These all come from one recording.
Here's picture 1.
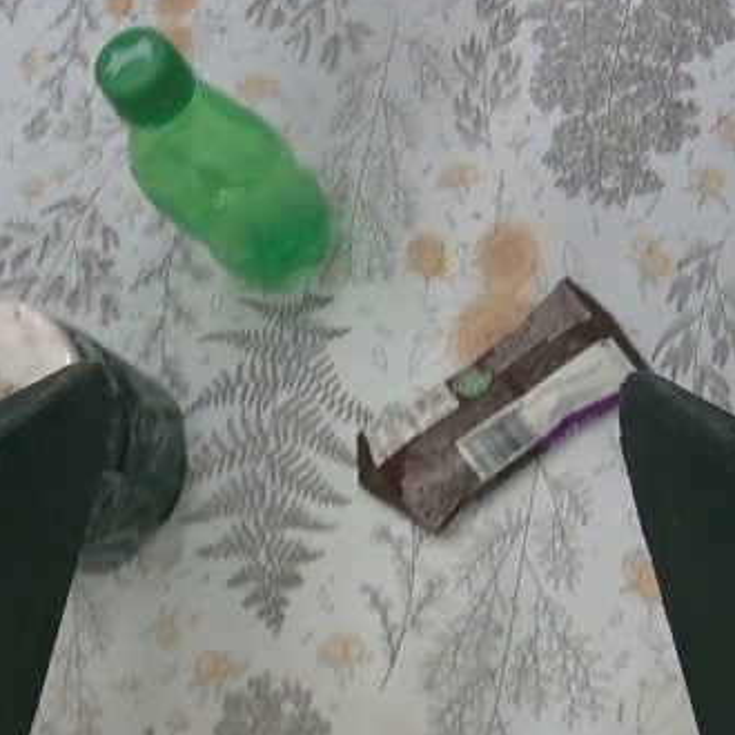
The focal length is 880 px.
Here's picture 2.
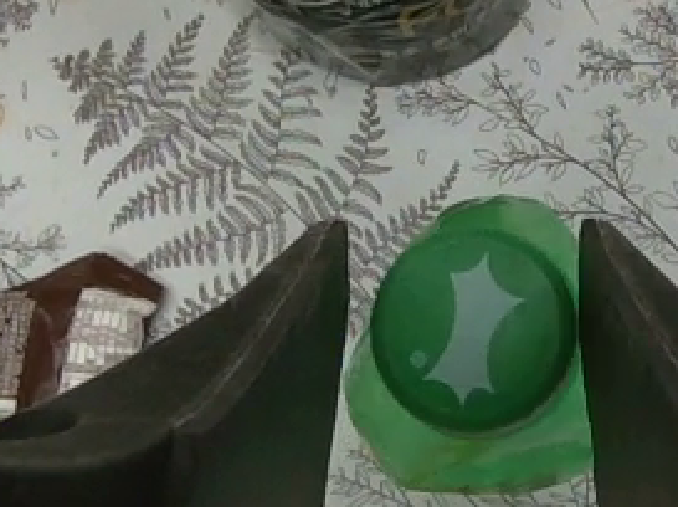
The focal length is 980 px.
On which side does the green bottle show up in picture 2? Right
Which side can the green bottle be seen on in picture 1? Left
